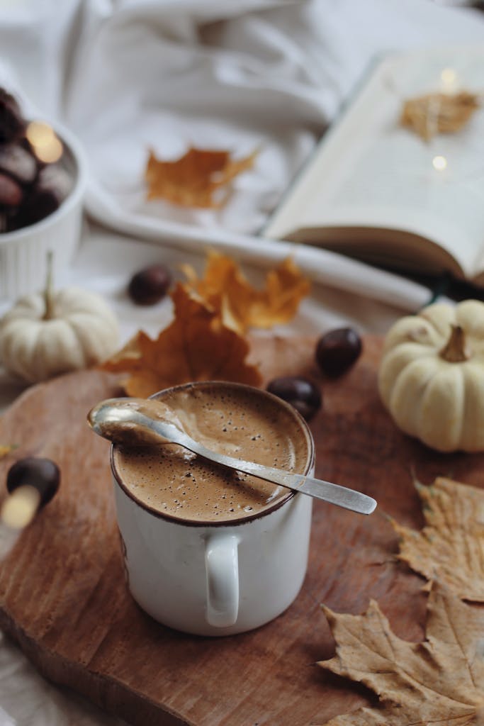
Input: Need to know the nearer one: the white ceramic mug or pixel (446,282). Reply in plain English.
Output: the white ceramic mug
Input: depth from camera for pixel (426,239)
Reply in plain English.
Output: About 78.0 cm.
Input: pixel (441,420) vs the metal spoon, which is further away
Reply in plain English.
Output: Farther: pixel (441,420)
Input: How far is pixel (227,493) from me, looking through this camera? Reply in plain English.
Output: The depth is 54.6 cm.
